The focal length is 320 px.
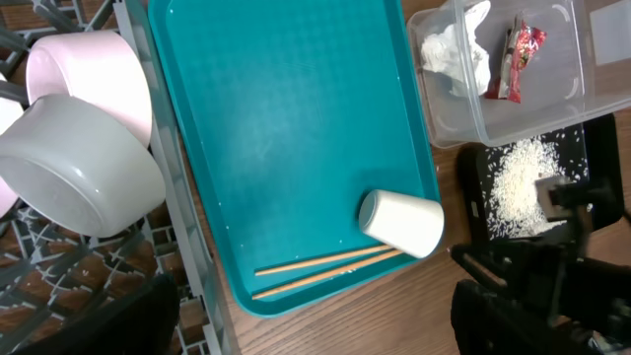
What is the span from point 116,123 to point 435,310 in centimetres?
47.6

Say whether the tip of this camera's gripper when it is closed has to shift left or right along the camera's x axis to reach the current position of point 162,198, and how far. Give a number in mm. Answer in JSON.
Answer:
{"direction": "left", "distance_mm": 129}

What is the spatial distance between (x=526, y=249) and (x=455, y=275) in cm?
21.8

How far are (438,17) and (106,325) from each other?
1.607 ft

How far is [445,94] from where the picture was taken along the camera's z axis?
0.452m

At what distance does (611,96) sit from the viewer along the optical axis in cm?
47.4

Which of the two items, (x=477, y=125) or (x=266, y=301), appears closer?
(x=477, y=125)

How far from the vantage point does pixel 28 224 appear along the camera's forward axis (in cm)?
31.9

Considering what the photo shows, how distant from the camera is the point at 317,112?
1.343 feet

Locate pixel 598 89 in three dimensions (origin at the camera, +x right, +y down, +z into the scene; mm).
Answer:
(451, -142, 507)

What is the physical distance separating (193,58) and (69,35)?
0.137 metres

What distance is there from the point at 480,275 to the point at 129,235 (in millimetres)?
370

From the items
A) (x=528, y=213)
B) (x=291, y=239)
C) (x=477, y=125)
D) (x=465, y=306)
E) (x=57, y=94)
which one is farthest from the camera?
(x=528, y=213)

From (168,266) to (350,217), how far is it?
0.757 ft

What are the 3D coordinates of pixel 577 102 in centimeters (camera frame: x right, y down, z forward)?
(41.4, -12.1, 50.4)

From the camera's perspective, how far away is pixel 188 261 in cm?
28.2

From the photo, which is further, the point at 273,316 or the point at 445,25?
the point at 445,25

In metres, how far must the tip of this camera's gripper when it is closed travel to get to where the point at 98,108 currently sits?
0.215

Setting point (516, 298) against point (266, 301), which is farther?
point (266, 301)

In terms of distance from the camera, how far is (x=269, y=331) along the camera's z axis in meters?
0.415

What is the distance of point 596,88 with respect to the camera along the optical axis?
1.670 ft

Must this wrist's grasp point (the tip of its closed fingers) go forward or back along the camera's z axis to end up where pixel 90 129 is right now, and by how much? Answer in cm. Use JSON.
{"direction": "forward", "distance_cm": 12.1}

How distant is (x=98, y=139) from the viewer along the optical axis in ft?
0.713

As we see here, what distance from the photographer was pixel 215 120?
14.81 inches

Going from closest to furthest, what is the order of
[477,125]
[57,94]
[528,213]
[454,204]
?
[57,94] < [477,125] < [454,204] < [528,213]

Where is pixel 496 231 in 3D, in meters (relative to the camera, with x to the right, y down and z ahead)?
(0.281, 0.083, 0.499)

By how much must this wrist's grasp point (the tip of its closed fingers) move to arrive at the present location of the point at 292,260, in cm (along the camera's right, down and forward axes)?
(-3.0, 7.2, 31.7)
